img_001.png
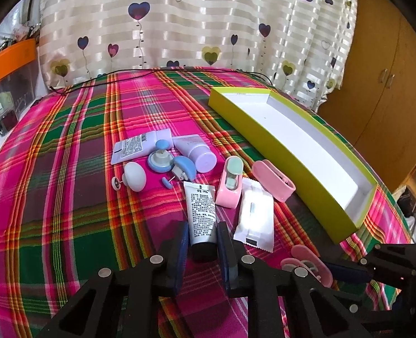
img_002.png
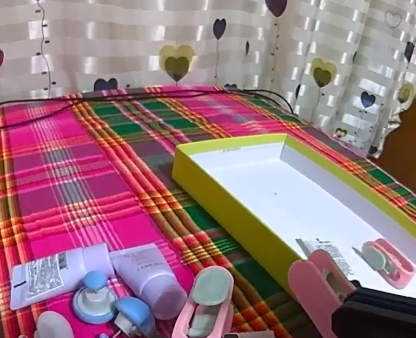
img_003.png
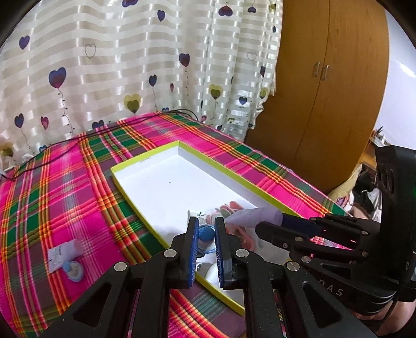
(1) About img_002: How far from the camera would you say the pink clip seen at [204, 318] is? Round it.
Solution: approx. 5 inches
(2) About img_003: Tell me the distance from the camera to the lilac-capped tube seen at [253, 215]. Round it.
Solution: approx. 7 inches
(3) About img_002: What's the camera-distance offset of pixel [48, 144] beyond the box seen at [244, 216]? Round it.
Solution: approx. 5 inches
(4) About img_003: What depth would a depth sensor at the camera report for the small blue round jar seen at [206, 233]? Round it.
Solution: approx. 4 inches
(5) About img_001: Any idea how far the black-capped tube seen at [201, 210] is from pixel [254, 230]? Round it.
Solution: approx. 2 inches
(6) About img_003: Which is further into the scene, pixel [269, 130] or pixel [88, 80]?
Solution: pixel [269, 130]
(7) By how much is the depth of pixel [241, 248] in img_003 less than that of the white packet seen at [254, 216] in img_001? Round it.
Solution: 2 inches
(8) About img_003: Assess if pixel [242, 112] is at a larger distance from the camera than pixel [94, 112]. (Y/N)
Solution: Y
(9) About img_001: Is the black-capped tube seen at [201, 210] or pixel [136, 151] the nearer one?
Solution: the black-capped tube seen at [201, 210]
